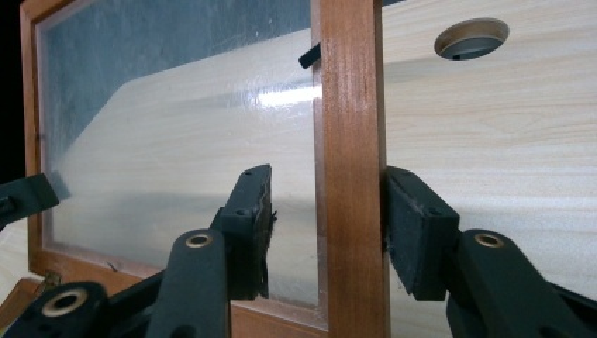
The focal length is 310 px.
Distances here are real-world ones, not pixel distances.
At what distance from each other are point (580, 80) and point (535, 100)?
24 mm

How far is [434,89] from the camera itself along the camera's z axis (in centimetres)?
21.9

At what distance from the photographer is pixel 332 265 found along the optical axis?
8.5 centimetres

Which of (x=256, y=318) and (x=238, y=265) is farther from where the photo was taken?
(x=256, y=318)

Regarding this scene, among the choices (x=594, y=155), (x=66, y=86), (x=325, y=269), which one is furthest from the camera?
(x=66, y=86)

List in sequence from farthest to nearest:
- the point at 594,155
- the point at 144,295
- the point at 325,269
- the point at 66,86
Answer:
1. the point at 66,86
2. the point at 594,155
3. the point at 325,269
4. the point at 144,295

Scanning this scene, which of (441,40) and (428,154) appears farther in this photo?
(441,40)

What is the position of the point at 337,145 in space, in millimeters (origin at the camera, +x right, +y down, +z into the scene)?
(11, -6, 85)

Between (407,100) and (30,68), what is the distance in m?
0.279

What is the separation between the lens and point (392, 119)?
0.220 metres

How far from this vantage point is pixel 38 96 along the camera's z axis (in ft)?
0.734

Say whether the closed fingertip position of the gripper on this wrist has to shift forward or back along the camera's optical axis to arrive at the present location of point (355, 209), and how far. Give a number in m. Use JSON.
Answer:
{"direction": "back", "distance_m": 0.027}

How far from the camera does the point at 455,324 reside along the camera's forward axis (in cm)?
6.7

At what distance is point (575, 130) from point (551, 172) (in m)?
0.030

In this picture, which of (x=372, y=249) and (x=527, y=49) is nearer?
(x=372, y=249)

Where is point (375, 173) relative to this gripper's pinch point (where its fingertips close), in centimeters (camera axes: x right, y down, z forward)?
(1.2, -0.5, -2.9)

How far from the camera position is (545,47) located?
19.8cm

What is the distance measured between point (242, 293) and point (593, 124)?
0.193m

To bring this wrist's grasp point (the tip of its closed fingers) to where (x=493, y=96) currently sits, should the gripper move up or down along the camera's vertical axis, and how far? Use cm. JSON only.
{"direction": "up", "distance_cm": 5.3}

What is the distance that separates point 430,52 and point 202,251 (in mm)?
244

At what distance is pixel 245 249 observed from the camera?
75 mm

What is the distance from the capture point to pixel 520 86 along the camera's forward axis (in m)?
0.190

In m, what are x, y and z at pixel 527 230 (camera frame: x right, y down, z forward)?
(0.108, 0.029, 0.143)

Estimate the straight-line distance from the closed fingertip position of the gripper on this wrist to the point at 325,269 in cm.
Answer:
3.4

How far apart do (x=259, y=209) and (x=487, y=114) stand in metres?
0.173

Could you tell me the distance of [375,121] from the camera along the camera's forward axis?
0.272 feet

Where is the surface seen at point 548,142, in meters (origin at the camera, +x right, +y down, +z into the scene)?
(0.134, -0.014, 0.162)
